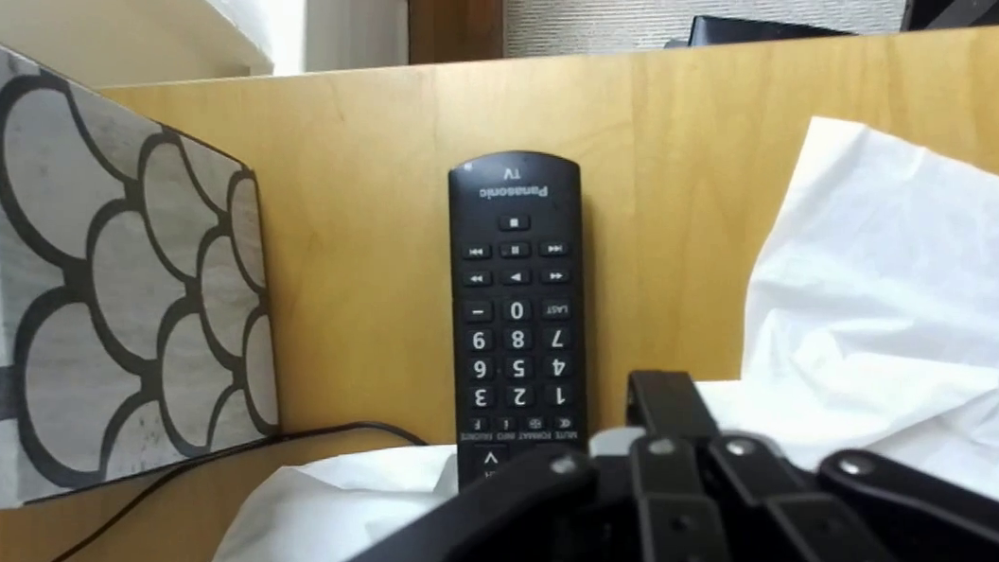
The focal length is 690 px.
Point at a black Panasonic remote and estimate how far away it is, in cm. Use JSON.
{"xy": [514, 187], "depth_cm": 25.7}
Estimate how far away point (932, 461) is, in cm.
25.2
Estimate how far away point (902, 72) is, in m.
0.268
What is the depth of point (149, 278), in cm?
21.5
